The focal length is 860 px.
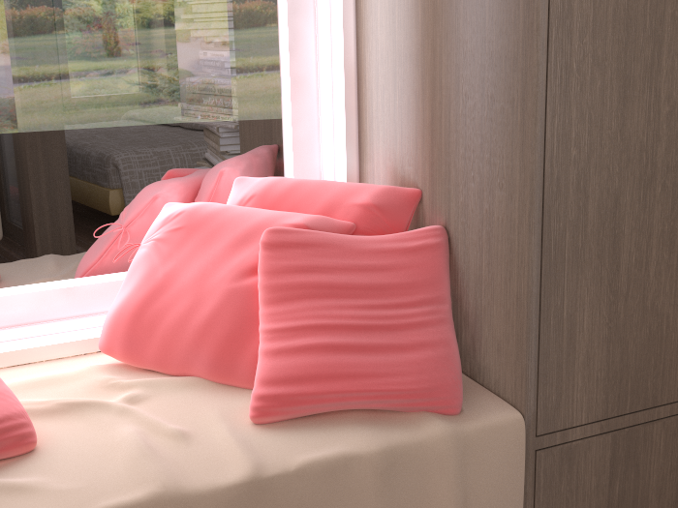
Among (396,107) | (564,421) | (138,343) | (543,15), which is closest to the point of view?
(543,15)

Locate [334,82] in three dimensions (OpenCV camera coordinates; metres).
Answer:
(-0.01, -0.37, 1.83)

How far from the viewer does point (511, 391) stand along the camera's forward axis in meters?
1.42

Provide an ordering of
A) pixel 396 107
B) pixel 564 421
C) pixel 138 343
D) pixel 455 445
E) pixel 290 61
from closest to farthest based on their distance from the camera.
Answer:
pixel 455 445 → pixel 564 421 → pixel 138 343 → pixel 396 107 → pixel 290 61

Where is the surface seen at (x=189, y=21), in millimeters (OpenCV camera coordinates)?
(-307, -477, 1743)

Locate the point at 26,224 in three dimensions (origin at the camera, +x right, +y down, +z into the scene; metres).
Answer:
(-0.63, -0.06, 1.70)

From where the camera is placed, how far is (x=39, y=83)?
1.65 m

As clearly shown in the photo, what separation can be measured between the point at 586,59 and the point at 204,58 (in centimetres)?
82

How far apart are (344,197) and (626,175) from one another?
512 mm

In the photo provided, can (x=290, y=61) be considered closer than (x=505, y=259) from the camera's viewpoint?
No

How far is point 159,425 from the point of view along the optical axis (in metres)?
1.35

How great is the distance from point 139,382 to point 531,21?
877mm

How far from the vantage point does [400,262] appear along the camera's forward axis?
1478mm

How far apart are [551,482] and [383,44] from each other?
2.83ft

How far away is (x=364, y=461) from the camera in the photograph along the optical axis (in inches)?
50.2

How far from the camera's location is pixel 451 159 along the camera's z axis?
1494 millimetres

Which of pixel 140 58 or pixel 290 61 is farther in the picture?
pixel 290 61

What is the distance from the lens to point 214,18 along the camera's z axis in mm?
1764

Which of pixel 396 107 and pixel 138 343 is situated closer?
pixel 138 343

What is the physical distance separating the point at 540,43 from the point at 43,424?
972 mm

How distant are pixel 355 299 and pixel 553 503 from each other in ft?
1.57

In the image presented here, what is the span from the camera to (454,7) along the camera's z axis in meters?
1.42

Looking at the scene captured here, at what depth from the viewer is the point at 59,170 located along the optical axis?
5.59 ft
